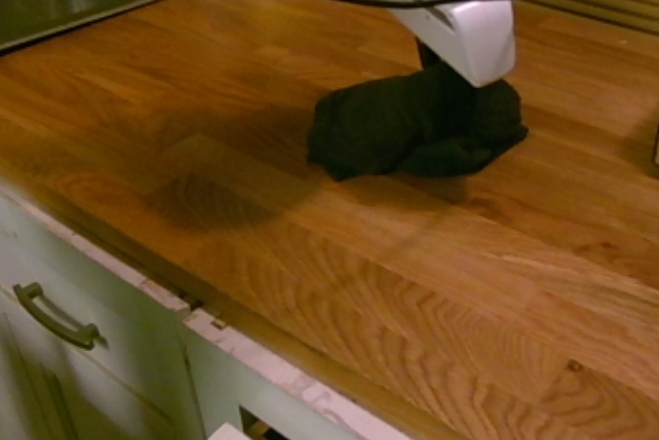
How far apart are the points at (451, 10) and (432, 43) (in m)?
0.08
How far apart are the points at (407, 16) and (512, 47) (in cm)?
12.7
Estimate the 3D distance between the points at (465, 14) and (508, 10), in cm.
3.5
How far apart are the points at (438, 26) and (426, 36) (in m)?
0.03
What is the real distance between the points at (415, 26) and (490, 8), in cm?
11.5
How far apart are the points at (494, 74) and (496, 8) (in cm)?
5.1
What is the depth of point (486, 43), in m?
0.57
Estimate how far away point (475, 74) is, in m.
0.58
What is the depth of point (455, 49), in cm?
59.7
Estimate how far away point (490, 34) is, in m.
0.57
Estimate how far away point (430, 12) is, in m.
0.62
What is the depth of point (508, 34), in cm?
57.5
